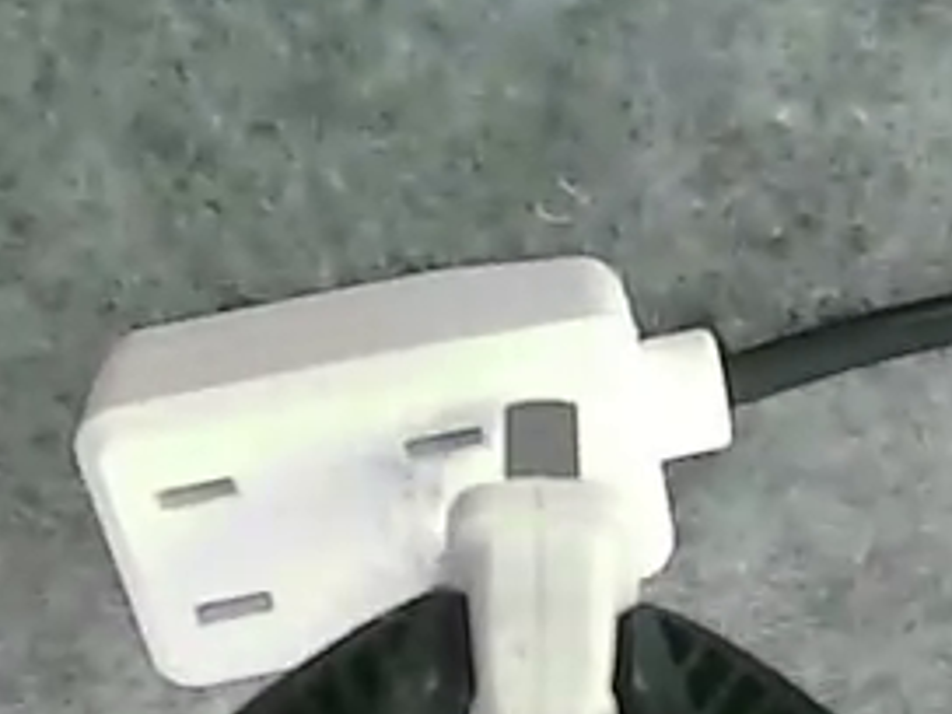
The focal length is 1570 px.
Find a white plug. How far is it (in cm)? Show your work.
Location: (278, 456)
Opposite edges: (101, 522), (726, 397)
Size in the image = √((726 − 101)² + (522 − 397)²) = 637 px
Real size ≈ 5.6 cm
Depth = focal length × real size / size in the image = 1570 × 5.6 / 637 = 13.8 cm
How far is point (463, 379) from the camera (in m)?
0.134
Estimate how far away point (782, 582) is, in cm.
16.5
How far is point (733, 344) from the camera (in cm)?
15.2
